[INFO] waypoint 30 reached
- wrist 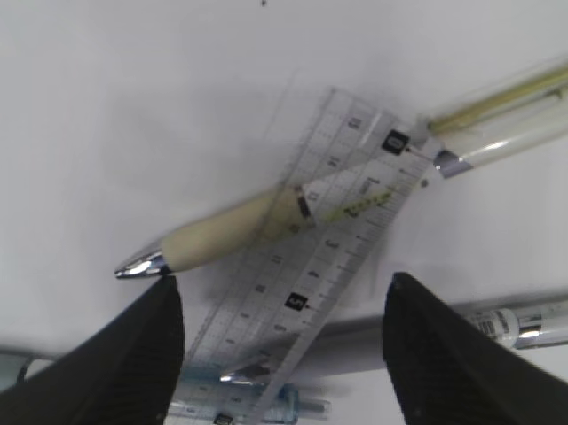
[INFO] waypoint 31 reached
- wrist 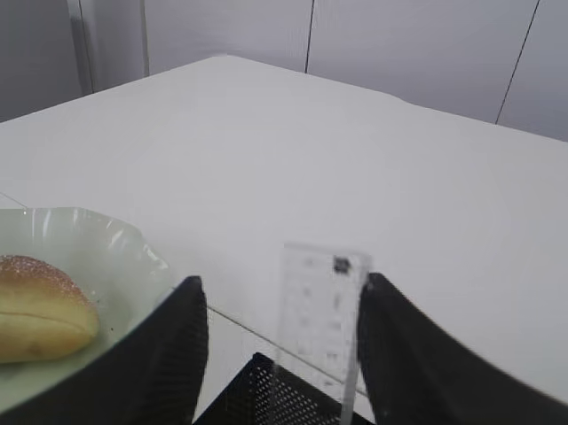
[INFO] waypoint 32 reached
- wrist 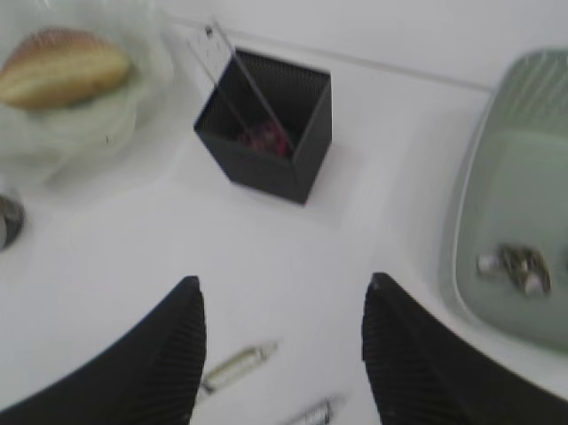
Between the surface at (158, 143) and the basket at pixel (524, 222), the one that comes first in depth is the basket at pixel (524, 222).
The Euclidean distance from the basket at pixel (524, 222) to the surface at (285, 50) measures 0.263m.
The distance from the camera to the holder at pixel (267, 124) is 0.356m.
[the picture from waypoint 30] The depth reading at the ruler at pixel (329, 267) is 0.112m.
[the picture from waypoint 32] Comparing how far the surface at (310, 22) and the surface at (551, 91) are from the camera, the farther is the surface at (310, 22).
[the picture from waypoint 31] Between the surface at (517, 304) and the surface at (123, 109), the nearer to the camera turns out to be the surface at (517, 304).
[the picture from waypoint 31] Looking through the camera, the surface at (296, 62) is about 0.852m away.
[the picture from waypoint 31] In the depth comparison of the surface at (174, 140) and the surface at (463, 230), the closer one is the surface at (463, 230).
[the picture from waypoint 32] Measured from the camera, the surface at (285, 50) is 0.428m away.
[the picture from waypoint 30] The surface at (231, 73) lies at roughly 0.103m from the camera.
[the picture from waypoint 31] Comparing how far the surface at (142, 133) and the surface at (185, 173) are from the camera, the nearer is the surface at (185, 173).
